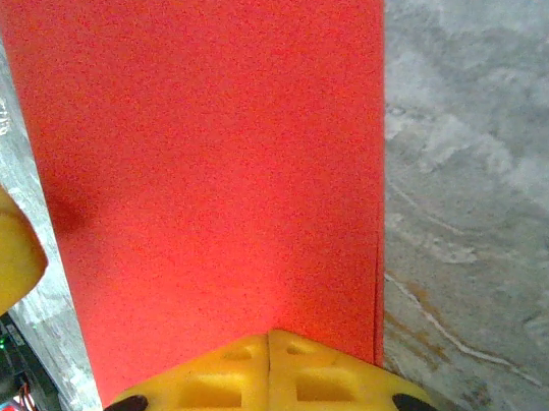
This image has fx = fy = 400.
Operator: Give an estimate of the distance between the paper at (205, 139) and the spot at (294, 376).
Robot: 50 millimetres
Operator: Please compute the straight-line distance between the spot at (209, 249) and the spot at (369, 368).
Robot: 45 millimetres
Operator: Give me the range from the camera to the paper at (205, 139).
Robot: 84 millimetres
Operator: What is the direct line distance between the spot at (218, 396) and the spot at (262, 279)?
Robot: 25 millimetres
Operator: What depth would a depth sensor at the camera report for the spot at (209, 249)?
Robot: 96 millimetres
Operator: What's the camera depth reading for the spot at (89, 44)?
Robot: 100 millimetres
